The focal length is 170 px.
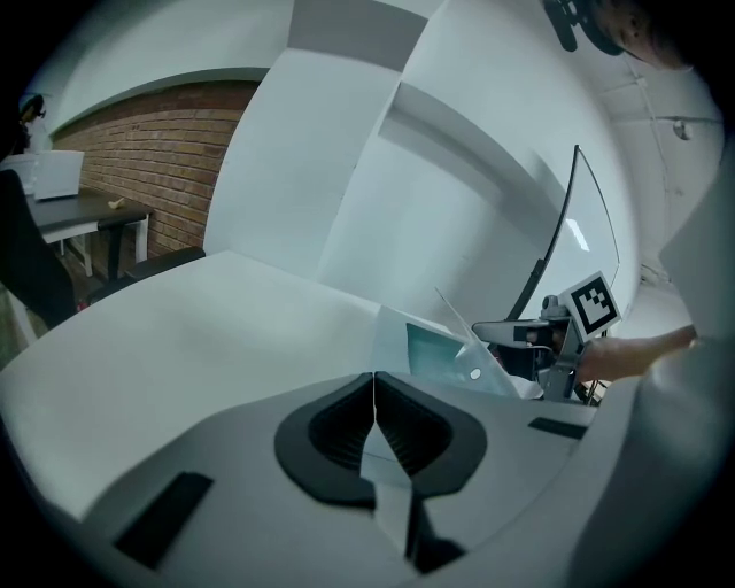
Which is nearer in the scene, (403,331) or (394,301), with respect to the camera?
(403,331)

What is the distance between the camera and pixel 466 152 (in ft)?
1.839

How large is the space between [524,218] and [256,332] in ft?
3.839

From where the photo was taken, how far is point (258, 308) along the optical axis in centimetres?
29.8

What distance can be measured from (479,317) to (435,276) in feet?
1.308

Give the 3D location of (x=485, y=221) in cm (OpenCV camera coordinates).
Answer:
(53.3, -32.4, 68.0)

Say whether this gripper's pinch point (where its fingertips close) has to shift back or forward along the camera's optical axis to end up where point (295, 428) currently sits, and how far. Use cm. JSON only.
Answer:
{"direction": "back", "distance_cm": 5.9}

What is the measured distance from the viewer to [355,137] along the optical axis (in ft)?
1.245

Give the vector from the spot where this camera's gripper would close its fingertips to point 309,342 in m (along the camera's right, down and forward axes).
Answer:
(-0.111, 0.036, 0.174)

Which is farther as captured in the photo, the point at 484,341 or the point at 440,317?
the point at 440,317

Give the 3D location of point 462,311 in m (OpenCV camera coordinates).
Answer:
(0.487, 0.107, 0.841)

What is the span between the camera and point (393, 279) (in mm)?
740

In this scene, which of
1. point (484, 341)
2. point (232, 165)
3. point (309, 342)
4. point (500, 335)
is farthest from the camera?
point (232, 165)

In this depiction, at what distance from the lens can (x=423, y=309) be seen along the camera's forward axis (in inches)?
31.94

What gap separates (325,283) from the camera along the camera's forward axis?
716mm

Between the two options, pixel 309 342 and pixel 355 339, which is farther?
pixel 355 339

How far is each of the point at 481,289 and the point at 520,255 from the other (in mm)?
313

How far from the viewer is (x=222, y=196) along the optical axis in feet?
1.281

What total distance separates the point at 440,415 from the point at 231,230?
0.628 meters

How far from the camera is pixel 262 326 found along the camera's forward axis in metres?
0.263

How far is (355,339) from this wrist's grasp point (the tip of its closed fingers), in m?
0.248

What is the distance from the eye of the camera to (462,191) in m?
0.625

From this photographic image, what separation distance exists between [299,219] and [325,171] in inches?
5.96

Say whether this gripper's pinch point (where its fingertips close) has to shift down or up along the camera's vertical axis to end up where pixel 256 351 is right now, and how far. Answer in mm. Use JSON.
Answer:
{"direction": "down", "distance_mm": 34}

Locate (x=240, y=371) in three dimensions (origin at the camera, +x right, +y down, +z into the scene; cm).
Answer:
(-16.1, 10.1, 17.7)

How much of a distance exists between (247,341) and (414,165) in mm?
756

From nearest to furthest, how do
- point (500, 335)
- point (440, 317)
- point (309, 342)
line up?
point (500, 335) < point (309, 342) < point (440, 317)
